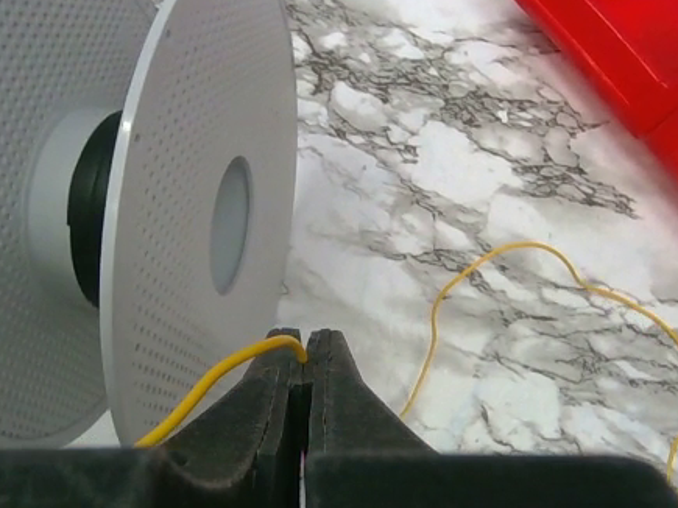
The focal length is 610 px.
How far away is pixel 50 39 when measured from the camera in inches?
8.09

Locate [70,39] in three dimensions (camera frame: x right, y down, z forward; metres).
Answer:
(-0.095, -0.076, 0.216)

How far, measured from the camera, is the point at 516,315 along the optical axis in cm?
32.1

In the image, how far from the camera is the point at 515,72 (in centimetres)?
36.1

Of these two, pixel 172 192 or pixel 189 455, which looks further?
pixel 172 192

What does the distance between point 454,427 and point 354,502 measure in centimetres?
29.2

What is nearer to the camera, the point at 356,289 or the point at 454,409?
the point at 454,409

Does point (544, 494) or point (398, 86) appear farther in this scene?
point (398, 86)

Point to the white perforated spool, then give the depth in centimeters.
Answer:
(198, 201), 19.3 centimeters

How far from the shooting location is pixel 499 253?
331mm

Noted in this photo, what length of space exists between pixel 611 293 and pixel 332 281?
14.7 cm

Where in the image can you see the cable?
(206, 385)

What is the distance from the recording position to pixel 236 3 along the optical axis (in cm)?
19.7

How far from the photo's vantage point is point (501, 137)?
350 millimetres

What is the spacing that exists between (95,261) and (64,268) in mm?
13

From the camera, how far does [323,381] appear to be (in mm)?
106

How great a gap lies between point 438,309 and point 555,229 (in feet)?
0.255

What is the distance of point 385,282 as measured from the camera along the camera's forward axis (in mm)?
332

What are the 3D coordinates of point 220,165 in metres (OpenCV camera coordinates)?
(-0.040, -0.030, 0.208)
